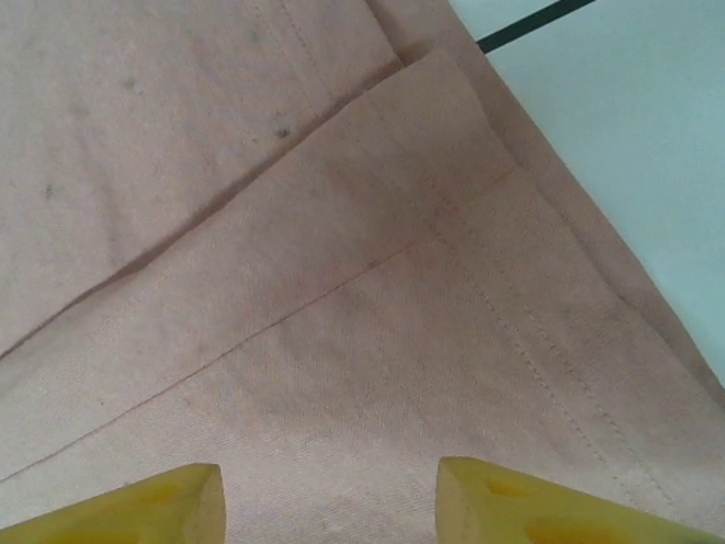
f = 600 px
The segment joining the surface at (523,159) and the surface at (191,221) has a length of 9.2 cm.
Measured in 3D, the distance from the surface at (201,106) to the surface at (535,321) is 10.8 cm.
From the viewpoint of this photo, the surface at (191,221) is 16.9 cm away.
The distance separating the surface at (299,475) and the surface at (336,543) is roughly 2.0 cm.
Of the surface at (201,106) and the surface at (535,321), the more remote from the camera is the surface at (201,106).
